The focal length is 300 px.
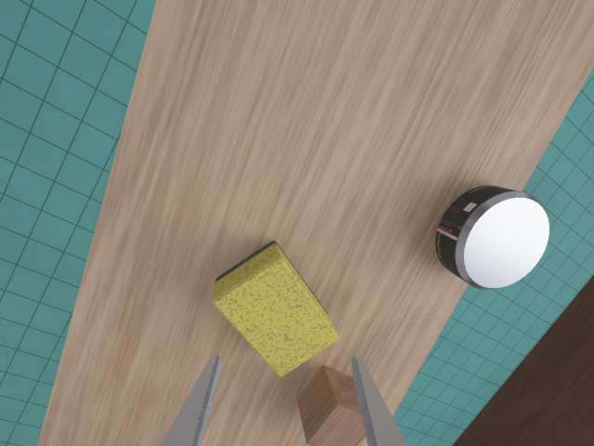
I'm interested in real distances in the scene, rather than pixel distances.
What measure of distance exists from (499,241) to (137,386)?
31.9cm

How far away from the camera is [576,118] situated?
0.261 meters

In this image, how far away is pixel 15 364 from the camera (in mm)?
231

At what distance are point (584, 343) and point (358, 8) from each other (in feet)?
1.922

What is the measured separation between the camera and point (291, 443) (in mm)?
310

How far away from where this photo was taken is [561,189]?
0.280 metres

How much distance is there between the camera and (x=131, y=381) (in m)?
0.254

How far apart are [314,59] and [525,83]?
6.84 inches

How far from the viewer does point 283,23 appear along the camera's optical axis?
0.649 ft

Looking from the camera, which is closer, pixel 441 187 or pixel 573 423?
pixel 441 187

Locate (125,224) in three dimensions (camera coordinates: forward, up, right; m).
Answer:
(0.216, -0.001, -0.122)

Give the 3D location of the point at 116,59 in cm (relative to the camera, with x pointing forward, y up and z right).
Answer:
(18.7, 10.0, -11.1)

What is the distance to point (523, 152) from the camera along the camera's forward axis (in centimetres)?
26.1

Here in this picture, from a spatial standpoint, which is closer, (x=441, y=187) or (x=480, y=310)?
(x=441, y=187)

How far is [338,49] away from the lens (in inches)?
8.22

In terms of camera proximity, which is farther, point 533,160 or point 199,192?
point 533,160

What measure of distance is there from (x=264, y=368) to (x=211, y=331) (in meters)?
0.063

